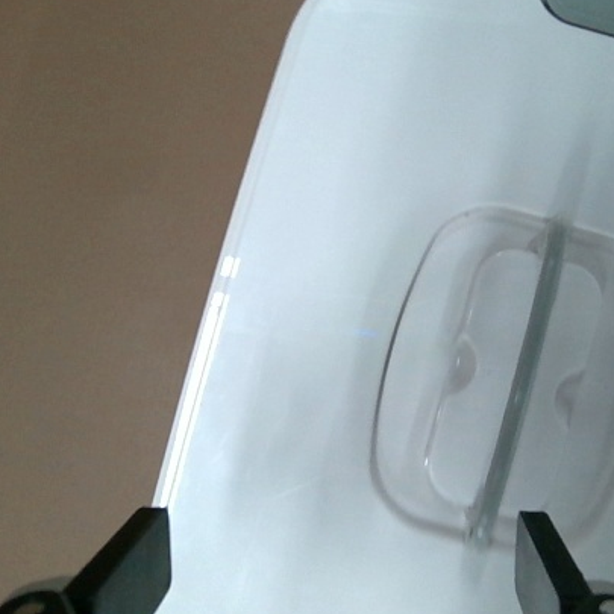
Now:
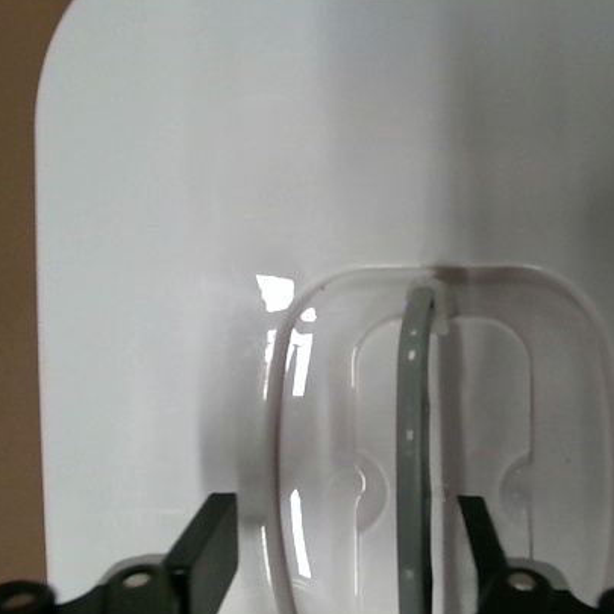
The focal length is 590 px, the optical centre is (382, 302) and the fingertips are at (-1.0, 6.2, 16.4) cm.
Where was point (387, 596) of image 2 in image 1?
[455, 451]
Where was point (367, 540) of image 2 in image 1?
[450, 404]
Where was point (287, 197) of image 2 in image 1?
[464, 144]
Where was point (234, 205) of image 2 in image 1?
[424, 138]
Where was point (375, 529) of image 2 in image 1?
[458, 397]
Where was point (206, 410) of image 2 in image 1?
[361, 274]
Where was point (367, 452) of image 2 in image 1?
[468, 338]
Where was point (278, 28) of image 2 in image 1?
[491, 25]
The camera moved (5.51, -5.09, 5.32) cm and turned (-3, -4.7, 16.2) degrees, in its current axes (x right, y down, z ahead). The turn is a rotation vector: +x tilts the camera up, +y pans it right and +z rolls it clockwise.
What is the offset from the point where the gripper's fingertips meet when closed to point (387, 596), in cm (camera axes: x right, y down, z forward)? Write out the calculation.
In image 1: (455, 451)
Lens distortion: small
Without the rotation = (455, 451) rotated by (3, 4.7, -16.2) degrees = (538, 388)
Disparity in y = 388 - 596 = -208 px
Pixels from centre = 388 - 302 = 86 px
Depth = (focal length × move down - pixels from centre × move ahead) / disparity = (590 × (-5.09) - 86 × 5.32) / (-208) = (-3003.1 - 457.52) / (-208) = -3460.62 / (-208) = 16.6 cm
Right of the camera = (x - centre x) × depth / focal length = (387 - 382) × 16.6 / 590 = 0.1 cm
Down from the camera = (y - centre y) × depth / focal length = (596 - 302) × 16.6 / 590 = 8.3 cm
Offset = (right, down, depth) - fingertips = (0.1, 8.3, 16.6) - (-1.0, 6.2, 16.4) = (1.1, 2.1, 0.2) cm
Between the fingers? no
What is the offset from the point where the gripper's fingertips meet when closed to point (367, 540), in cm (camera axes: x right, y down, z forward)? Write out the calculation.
In image 1: (450, 404)
Lens distortion: small
Without the rotation = (450, 404) rotated by (3, 4.7, -16.2) degrees = (520, 344)
Disparity in y = 344 - 540 = -196 px
Pixels from centre = 344 - 302 = 42 px
Depth = (focal length × move down - pixels from centre × move ahead) / disparity = (590 × (-5.09) - 42 × 5.32) / (-196) = (-3003.1 - 223.44) / (-196) = -3226.54 / (-196) = 16.5 cm
Right of the camera = (x - centre x) × depth / focal length = (367 - 382) × 16.5 / 590 = -0.4 cm
Down from the camera = (y - centre y) × depth / focal length = (540 - 302) × 16.5 / 590 = 6.7 cm
Offset = (right, down, depth) - fingertips = (-0.4, 6.7, 16.5) - (-1.0, 6.2, 16.4) = (0.6, 0.5, 0.1) cm
Between the fingers? yes
